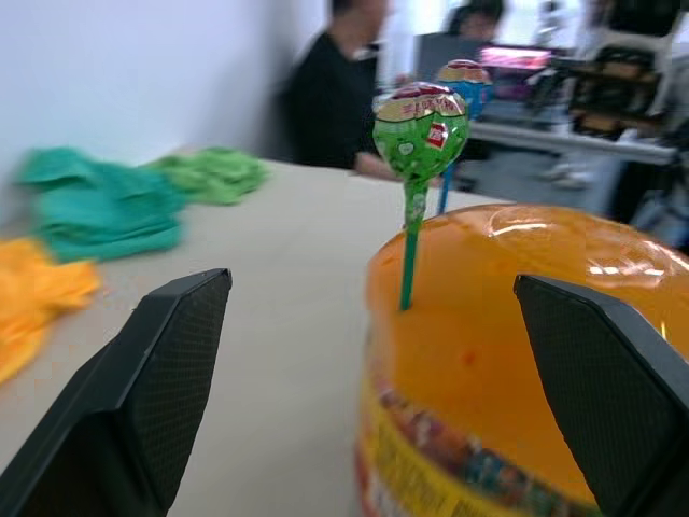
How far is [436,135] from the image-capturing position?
0.13 metres

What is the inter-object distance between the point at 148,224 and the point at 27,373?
0.26 m

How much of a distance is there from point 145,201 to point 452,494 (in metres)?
0.58

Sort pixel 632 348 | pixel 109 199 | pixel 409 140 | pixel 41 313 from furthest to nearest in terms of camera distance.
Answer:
pixel 109 199 > pixel 41 313 > pixel 409 140 > pixel 632 348

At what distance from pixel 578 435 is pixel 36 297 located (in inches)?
18.38

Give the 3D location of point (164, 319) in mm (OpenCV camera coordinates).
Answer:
(-28, 10, 69)

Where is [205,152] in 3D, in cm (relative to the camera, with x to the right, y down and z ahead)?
(-24.3, -19.6, 78.3)

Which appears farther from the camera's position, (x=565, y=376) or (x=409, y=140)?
(x=409, y=140)

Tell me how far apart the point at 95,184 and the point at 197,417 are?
0.61m

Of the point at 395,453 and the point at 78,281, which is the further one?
the point at 78,281

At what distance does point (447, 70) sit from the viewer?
17.0 cm

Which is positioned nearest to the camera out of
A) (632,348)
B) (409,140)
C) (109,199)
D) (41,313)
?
(632,348)

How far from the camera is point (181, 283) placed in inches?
3.37

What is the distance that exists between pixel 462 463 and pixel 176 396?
9.6cm

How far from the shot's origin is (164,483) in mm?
66

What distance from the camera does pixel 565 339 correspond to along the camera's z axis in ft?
0.27

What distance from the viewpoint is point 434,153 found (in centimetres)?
13.0

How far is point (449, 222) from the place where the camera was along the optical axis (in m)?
0.16

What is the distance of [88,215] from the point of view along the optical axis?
546mm

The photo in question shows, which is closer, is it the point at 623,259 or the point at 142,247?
the point at 623,259

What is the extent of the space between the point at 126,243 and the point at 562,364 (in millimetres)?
548

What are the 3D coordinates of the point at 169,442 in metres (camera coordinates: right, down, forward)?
(-0.027, 0.029, 0.067)

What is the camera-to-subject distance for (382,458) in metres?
0.17
